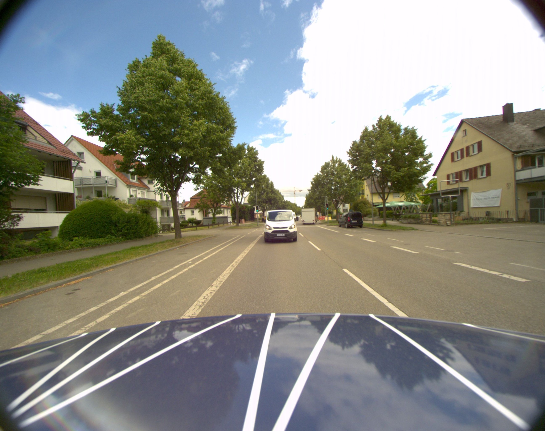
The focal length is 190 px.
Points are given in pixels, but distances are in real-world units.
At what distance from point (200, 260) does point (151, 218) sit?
8.94 meters

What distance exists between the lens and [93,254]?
897 centimetres

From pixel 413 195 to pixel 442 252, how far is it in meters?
37.7

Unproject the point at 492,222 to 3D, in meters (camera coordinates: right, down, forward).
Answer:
(18.25, 0.37, 15.94)

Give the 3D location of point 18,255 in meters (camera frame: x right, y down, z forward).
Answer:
(-9.53, 1.42, 7.16)

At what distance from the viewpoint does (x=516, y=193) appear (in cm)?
1740

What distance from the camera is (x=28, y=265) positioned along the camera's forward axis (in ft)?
23.3

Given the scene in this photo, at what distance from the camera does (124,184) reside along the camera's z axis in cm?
2574

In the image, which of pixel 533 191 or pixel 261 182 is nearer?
pixel 533 191

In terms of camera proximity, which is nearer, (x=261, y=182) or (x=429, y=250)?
(x=429, y=250)

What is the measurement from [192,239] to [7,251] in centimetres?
804

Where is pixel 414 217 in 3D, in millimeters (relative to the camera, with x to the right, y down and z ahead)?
(15016, 27, 20339)

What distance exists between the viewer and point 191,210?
46474 mm

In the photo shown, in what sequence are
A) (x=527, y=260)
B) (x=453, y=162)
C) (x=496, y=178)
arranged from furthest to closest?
1. (x=453, y=162)
2. (x=496, y=178)
3. (x=527, y=260)

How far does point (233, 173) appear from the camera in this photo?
26439 millimetres

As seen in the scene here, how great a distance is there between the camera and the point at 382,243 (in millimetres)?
10594

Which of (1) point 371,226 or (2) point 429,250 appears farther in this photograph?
(1) point 371,226

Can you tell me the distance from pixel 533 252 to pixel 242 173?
79.8 ft

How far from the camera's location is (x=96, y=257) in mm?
8526

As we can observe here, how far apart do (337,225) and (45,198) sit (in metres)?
29.6

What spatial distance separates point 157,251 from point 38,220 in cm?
1195

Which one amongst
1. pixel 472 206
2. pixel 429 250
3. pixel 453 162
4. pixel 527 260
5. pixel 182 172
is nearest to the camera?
pixel 527 260

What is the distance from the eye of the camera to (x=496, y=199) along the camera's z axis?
18992 mm
